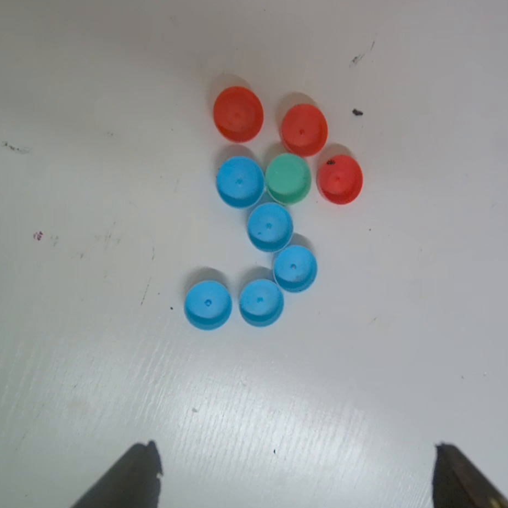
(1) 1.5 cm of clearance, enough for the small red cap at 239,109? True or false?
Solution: false
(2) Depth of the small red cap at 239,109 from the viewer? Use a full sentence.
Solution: Looking through the camera, the small red cap at 239,109 is about 19.6 cm away.
